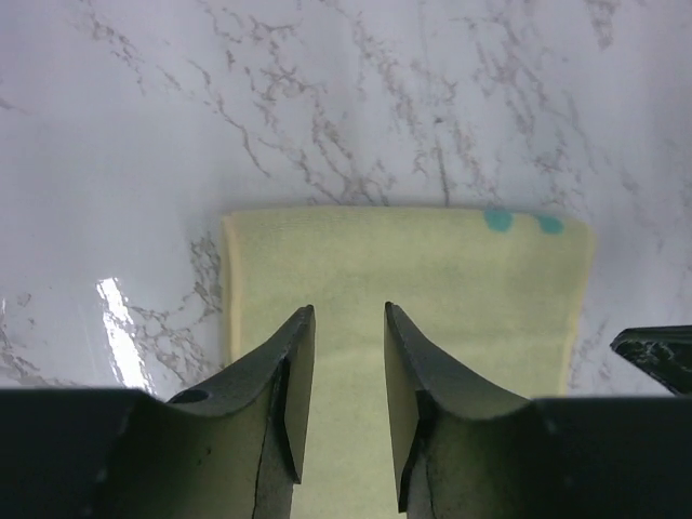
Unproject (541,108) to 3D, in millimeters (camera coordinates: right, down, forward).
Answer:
(132, -107, 294)

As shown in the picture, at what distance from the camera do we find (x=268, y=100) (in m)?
0.230

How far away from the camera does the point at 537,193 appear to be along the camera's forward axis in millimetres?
302

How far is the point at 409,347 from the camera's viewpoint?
10.3 centimetres

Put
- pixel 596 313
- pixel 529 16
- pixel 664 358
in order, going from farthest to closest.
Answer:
pixel 596 313 → pixel 529 16 → pixel 664 358

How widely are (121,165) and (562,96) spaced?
0.947 feet

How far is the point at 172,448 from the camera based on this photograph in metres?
0.043

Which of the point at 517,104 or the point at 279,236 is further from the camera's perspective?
the point at 517,104

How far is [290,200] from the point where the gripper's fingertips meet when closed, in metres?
0.111

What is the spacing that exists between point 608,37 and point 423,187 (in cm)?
18.9

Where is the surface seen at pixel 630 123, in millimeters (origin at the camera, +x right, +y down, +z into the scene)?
(216, -107, 326)

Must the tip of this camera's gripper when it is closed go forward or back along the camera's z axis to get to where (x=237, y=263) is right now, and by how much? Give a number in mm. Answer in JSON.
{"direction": "forward", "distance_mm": 85}

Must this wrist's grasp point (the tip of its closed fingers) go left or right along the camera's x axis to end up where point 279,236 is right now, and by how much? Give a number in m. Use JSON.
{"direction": "left", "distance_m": 0.038}

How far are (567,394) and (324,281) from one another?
0.754ft

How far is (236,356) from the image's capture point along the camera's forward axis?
0.788 feet

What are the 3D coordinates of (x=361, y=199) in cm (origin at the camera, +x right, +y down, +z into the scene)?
(0.6, -3.7, 25.6)

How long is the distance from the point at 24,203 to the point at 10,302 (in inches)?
1.87

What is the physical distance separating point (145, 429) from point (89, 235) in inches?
8.11

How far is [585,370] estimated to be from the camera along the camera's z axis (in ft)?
1.125

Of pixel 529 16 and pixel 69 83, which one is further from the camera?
pixel 529 16

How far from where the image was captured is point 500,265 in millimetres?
286

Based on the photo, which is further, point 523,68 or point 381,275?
point 523,68

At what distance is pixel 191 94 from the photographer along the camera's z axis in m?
0.216

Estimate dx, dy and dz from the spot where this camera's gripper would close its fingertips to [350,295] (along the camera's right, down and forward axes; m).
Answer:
(0.001, 0.002, 0.103)

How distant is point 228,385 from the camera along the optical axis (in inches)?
3.14

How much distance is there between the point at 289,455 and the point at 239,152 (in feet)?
0.578

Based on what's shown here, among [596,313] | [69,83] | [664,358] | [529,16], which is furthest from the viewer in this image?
[596,313]
